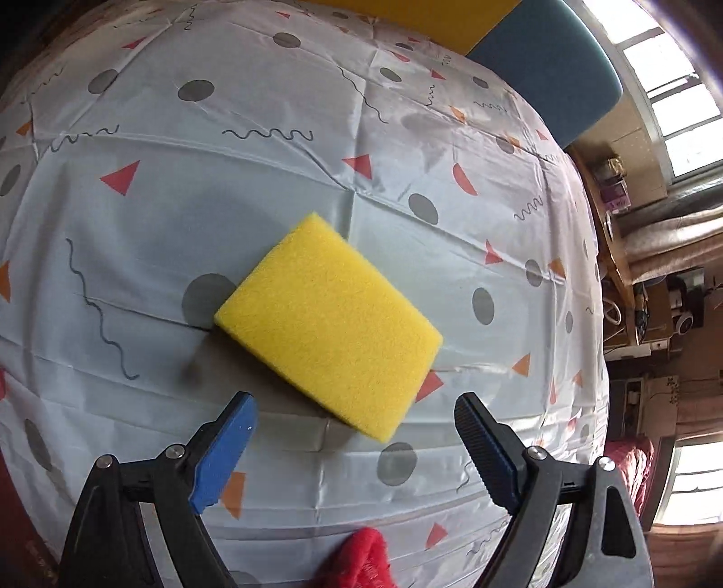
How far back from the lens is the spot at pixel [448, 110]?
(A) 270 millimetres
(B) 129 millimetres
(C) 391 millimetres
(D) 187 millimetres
(A) 270 millimetres
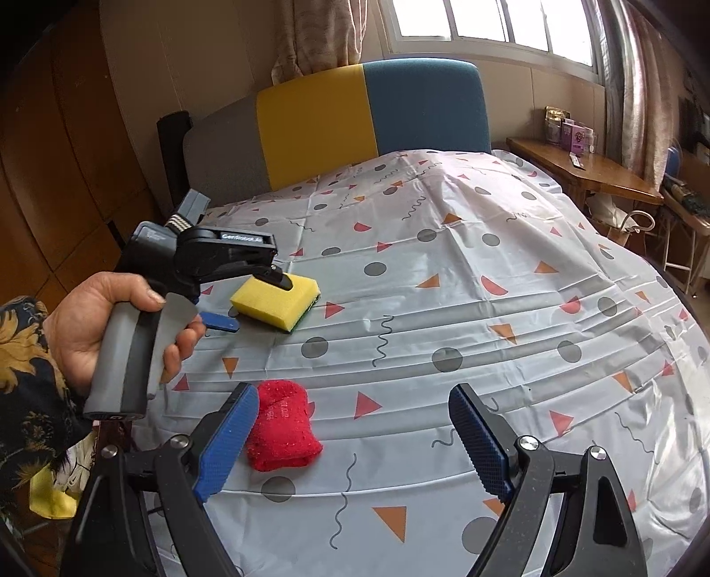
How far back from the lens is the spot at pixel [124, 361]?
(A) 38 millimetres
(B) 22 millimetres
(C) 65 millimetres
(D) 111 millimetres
(D) 111 millimetres
